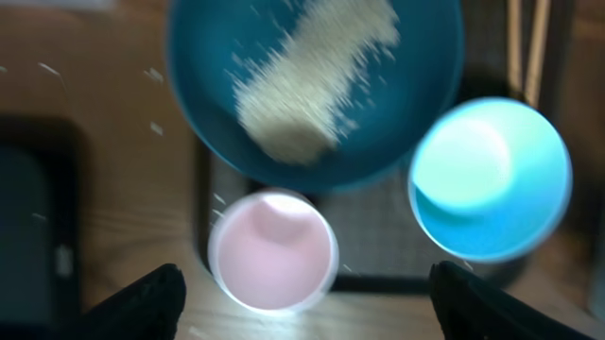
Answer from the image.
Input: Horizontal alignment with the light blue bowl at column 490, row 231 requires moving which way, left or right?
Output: Right.
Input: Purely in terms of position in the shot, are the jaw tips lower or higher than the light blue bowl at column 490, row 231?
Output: Lower.
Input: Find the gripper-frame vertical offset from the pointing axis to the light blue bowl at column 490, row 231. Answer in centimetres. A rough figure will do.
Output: 9 centimetres down.
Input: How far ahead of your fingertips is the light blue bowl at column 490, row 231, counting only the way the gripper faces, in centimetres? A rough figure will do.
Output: 14 centimetres.
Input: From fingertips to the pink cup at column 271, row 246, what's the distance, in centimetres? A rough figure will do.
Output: 18 centimetres.
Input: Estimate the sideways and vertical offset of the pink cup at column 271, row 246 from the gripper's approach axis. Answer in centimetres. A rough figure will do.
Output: 3 centimetres left and 10 centimetres down.
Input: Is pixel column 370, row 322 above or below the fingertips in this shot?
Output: Below.
